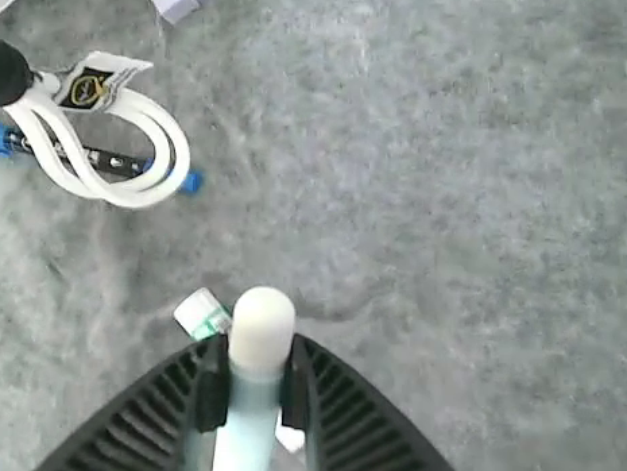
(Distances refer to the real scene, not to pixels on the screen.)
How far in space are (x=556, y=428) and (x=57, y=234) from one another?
0.253 m

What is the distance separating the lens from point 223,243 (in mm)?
289

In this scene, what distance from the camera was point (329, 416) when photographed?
4.26 inches

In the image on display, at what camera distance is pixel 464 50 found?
10.43 inches

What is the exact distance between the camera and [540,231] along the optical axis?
261 mm

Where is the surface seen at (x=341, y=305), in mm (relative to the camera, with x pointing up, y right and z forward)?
(-32, 13, 278)

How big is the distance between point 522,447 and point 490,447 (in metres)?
0.013

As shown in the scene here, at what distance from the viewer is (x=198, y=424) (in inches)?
4.44

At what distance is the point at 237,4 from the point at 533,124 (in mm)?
143

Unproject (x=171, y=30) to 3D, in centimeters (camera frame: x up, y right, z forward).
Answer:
(9.8, -6.7, 29.2)

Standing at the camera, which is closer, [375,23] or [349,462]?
[349,462]

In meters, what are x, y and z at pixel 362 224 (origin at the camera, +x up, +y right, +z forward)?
(0.005, 0.022, 0.276)

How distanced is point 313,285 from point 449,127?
0.303ft

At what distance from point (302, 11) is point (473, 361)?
17.4 centimetres

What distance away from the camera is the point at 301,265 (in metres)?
0.282

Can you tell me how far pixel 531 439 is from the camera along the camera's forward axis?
263mm

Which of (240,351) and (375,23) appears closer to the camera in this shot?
(240,351)

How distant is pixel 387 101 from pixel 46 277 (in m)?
0.192

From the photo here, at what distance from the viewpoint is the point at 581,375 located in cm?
25.9

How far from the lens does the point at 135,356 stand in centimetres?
30.1
